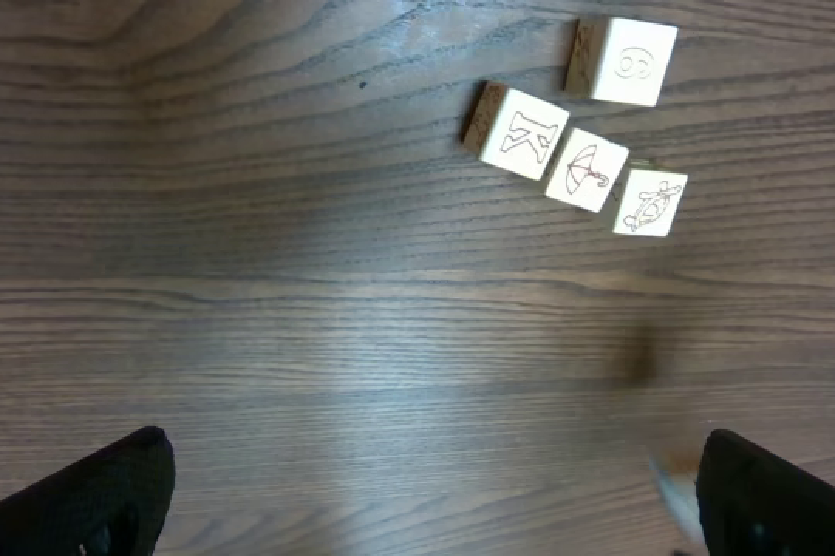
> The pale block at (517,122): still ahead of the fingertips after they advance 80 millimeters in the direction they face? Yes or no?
Yes
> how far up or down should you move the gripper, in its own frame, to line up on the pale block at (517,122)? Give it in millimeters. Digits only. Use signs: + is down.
-40
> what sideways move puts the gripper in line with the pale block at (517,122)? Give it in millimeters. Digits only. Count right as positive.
35
